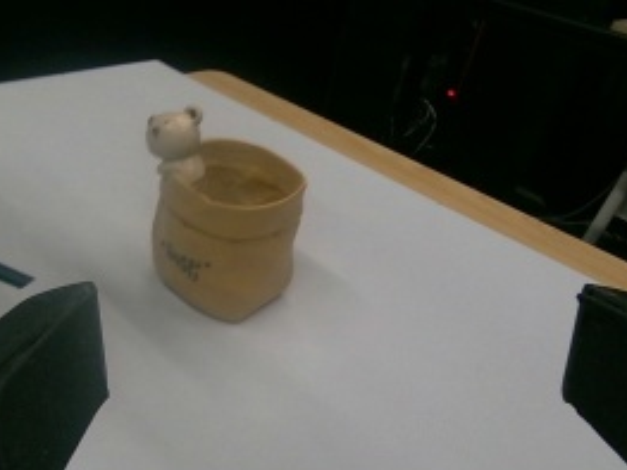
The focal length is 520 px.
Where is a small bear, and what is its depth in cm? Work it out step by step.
Pixel: (175, 127)
Endpoints: (173, 114), (176, 176)
Size in the image = sqrt((176 - 173)^2 + (176 - 114)^2) = 62 px
Physical size ≈ 3.0 cm
Depth = focal length * physical size / size in the image = 520 * 3.0 / 62 = 25.2 cm
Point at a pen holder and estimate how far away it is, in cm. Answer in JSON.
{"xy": [227, 215], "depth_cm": 24.9}
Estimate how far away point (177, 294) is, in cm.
30.1
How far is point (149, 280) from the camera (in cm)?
31.4
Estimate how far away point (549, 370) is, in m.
0.300
